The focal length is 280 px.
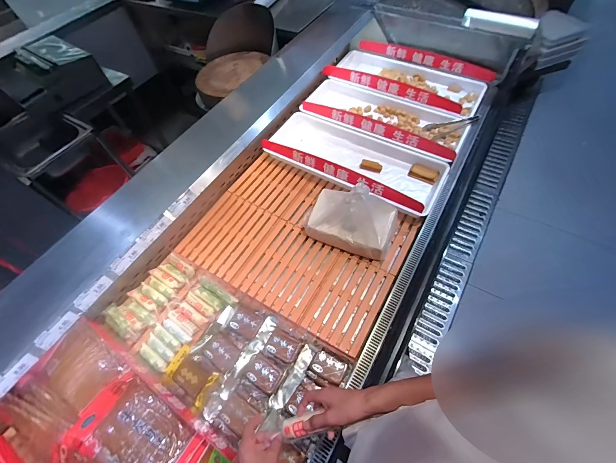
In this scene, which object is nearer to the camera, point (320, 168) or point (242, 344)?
point (242, 344)

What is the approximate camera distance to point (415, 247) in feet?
3.457

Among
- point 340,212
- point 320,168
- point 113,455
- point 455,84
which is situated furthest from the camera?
point 455,84

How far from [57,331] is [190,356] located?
34.8 cm

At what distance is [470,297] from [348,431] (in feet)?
4.694

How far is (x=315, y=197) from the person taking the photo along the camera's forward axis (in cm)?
122.1

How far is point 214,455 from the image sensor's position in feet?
2.414

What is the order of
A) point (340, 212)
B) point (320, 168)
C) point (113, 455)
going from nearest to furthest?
point (113, 455)
point (340, 212)
point (320, 168)

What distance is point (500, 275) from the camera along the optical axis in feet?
4.916

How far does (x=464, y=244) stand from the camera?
1790 mm

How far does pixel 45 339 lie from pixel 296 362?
664 millimetres

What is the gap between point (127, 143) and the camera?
2019 millimetres

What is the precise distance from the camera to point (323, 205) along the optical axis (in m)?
1.059

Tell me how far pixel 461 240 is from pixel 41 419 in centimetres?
203.7

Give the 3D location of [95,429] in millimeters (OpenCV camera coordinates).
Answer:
(-553, 515, 738)

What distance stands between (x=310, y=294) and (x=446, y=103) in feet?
3.725

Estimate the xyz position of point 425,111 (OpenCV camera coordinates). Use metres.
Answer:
(0.584, -0.599, 1.406)

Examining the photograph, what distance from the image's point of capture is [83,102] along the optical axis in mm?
1742

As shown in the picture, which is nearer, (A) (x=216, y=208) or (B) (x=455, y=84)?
(A) (x=216, y=208)

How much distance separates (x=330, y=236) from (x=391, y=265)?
0.829 feet

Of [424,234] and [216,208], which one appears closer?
[424,234]

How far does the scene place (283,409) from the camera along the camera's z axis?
0.796 m

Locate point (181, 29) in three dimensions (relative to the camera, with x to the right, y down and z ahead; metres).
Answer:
(-0.992, -1.576, 2.213)
